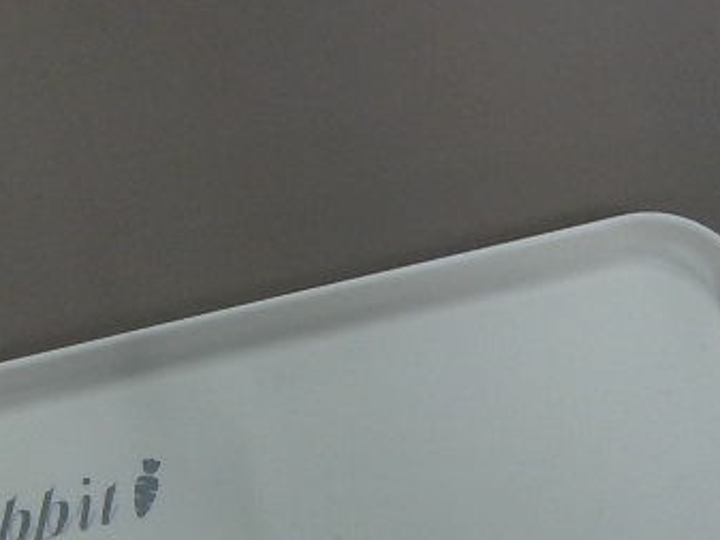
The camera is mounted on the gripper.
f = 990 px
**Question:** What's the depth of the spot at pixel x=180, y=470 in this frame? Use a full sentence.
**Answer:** The picture puts the spot at pixel x=180, y=470 at a depth of 304mm.

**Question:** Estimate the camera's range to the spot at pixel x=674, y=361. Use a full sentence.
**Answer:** From the lens, the spot at pixel x=674, y=361 is about 301mm away.

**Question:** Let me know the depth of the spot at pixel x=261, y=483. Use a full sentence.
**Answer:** From the viewpoint of this photo, the spot at pixel x=261, y=483 is 301mm away.

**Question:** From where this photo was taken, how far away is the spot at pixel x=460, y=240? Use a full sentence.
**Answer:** The distance between the camera and the spot at pixel x=460, y=240 comes out to 317mm.

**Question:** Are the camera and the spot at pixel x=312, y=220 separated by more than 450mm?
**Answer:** no

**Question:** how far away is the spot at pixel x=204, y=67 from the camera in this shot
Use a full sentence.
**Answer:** In this image, the depth of the spot at pixel x=204, y=67 is roughly 337mm.

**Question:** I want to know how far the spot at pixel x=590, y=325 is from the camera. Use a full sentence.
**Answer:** Measured from the camera, the spot at pixel x=590, y=325 is 306mm away.

